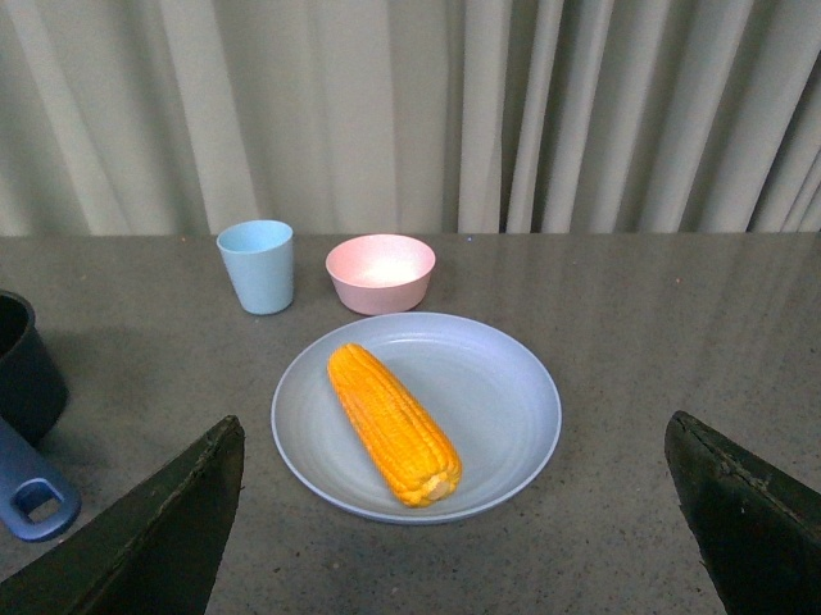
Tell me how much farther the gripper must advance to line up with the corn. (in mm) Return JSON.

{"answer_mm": 170}

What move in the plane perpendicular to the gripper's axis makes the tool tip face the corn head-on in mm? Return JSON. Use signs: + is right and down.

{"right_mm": -8, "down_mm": 177}

